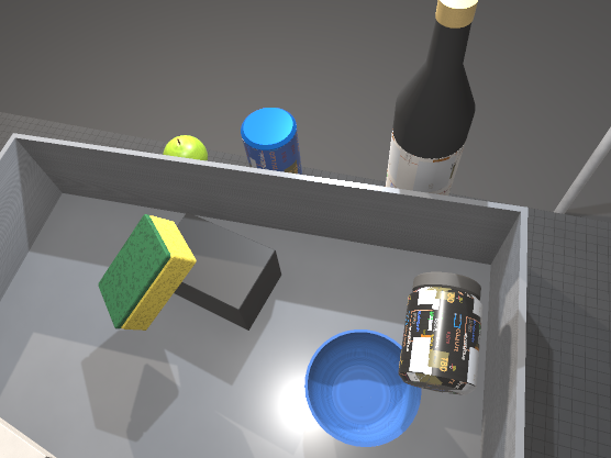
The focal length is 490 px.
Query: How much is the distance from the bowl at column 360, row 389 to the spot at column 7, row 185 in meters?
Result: 0.486
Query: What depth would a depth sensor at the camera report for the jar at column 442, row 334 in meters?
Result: 0.435
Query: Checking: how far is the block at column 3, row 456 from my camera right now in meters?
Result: 0.491
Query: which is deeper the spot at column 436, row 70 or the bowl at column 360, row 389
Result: bowl at column 360, row 389
